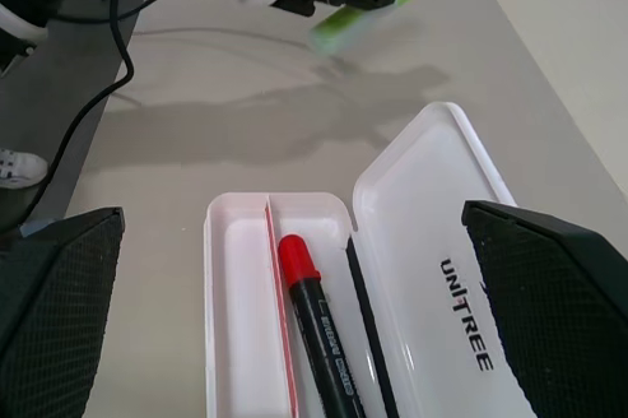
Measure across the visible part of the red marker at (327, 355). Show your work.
True size ≈ 1.8 cm
Opposite edges: (309, 361), (343, 350)
Size in the image = √((343 − 309)² + (361 − 350)²) = 36 px
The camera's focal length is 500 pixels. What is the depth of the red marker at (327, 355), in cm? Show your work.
Depth = focal length × true size ÷ size in the image = 500 × 1.8 ÷ 36 = 25.0 cm
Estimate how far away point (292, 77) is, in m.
0.417
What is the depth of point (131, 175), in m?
0.337
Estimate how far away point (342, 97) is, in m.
0.404
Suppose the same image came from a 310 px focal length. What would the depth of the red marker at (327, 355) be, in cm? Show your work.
Depth = focal length × true size ÷ size in the image = 310 × 1.8 ÷ 36 = 15.5 cm
